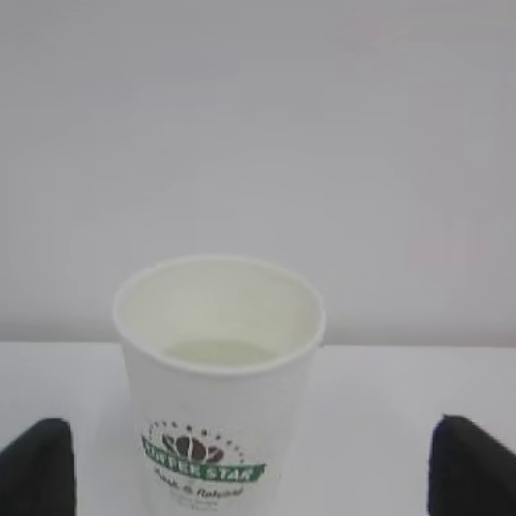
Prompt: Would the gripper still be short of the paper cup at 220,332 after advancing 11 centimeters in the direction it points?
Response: yes

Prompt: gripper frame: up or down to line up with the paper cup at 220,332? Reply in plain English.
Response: The gripper should go down.

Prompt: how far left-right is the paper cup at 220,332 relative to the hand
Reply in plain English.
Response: Around 1.3 centimeters left.

